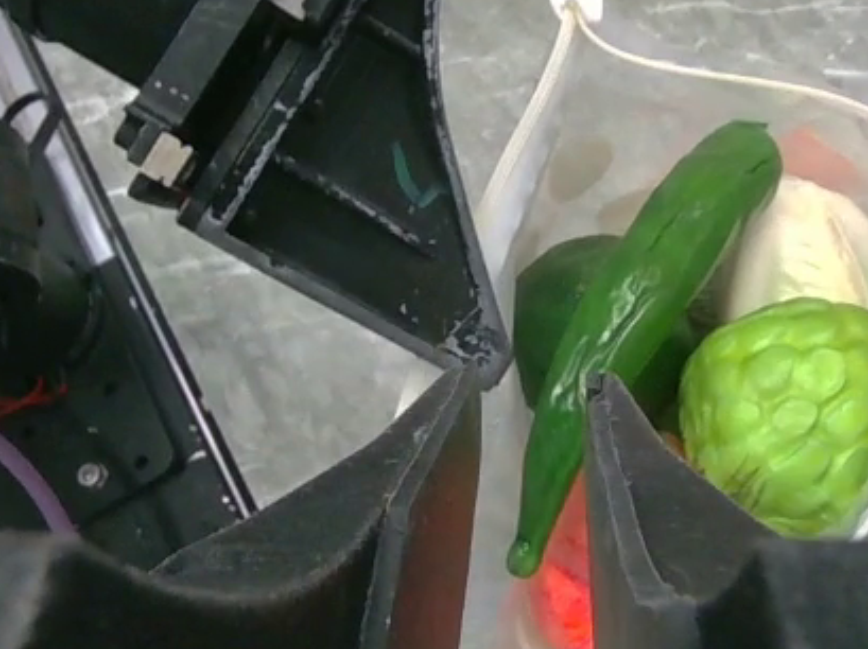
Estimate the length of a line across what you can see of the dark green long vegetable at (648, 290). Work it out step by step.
True span ≈ 12.9 cm
Edges: (523, 490), (753, 124)
Apparent span = √((753 - 523)² + (490 - 124)²) = 432 px
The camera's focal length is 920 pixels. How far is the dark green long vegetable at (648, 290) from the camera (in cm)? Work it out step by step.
Distance = focal length · true span / apparent span = 920 · 12.9 / 432 = 27.5 cm
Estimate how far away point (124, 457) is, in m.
0.416
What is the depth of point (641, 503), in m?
0.090
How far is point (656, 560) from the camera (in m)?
0.074
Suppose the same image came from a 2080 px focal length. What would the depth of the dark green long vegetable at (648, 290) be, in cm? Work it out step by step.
Distance = focal length · true span / apparent span = 2080 · 12.9 / 432 = 62.1 cm
